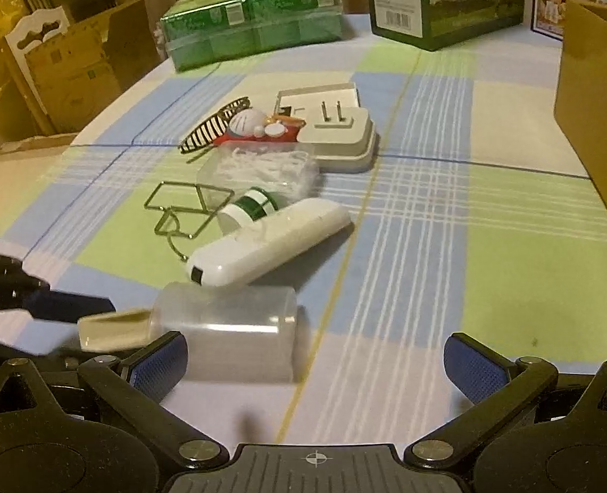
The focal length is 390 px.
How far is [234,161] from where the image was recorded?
311 mm

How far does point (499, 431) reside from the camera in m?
0.062

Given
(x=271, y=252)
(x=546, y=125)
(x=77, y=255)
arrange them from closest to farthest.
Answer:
(x=271, y=252) < (x=77, y=255) < (x=546, y=125)

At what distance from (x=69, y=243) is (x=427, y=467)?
350mm

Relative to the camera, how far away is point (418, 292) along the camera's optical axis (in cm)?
22.7

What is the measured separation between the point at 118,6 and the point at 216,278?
1.297m

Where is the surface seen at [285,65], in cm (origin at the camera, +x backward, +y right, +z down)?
(-50.5, -2.5, -24.6)

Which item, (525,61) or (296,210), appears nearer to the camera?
(296,210)

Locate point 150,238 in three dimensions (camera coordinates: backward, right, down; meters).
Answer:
(-0.301, -0.121, -0.006)

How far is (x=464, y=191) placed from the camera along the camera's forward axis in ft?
0.924

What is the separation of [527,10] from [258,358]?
0.710 m

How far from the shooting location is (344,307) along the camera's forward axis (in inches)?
8.99

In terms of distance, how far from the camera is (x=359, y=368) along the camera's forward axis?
199 mm

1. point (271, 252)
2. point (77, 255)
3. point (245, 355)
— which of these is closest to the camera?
point (245, 355)

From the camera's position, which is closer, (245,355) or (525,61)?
(245,355)

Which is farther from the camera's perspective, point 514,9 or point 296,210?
point 514,9

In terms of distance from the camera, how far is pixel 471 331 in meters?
0.202

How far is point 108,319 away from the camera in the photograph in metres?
0.192

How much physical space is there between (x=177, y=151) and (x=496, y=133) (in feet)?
1.034

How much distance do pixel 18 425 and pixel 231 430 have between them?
0.147 metres

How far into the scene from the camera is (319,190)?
12.17 inches

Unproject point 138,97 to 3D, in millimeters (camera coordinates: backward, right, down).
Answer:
(-529, -246, -221)

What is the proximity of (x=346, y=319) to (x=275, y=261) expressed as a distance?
0.052m
